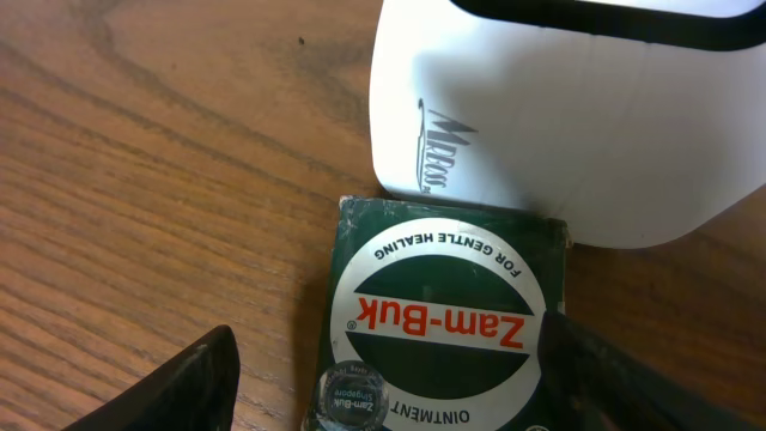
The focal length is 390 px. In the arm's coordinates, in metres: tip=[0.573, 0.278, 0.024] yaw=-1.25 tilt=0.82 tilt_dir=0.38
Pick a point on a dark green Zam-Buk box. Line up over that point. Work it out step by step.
Dark green Zam-Buk box: at (448, 274)
Going straight down, the gripper lands at: (378, 356)
Error right in the picture ≈ 0.018 m
Error up in the picture ≈ 0.019 m
Picture right, in the arm's axes = (cos(yaw), sin(yaw)) = (cos(-1.25), sin(-1.25)) = (0.315, -0.949)
Picture up, in the arm's axes = (-sin(yaw), cos(yaw)) = (0.949, 0.315)
Move = error right × picture right + error up × picture up = 0.018 × (0.315, -0.949) + 0.019 × (0.949, 0.315) = (0.024, -0.011) m
Goal = tip + move = (0.573, 0.278) + (0.024, -0.011) = (0.597, 0.267) m
Length of the move = √(0.024² + (-0.011)²) = 0.026 m
Lined up before the move (within 0.02 m)? 0.026 ≥ 0.02, so no
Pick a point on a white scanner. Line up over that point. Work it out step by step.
White scanner: at (570, 109)
Going straight down, the gripper lands at: (378, 356)
Error right in the picture ≈ 0.042 m
Error up in the picture ≈ 0.047 m
Picture right, in the arm's axes = (cos(yaw), sin(yaw)) = (cos(-1.25), sin(-1.25)) = (0.315, -0.949)
Picture up, in the arm's axes = (-sin(yaw), cos(yaw)) = (0.949, 0.315)
Move = error right × picture right + error up × picture up = 0.042 × (0.315, -0.949) + 0.047 × (0.949, 0.315) = (0.058, -0.025) m
Goal = tip + move = (0.573, 0.278) + (0.058, -0.025) = (0.631, 0.253) m
Length of the move = √(0.058² + (-0.025)²) = 0.063 m
Lined up before the move (within 0.02 m)? 0.063 ≥ 0.02, so no
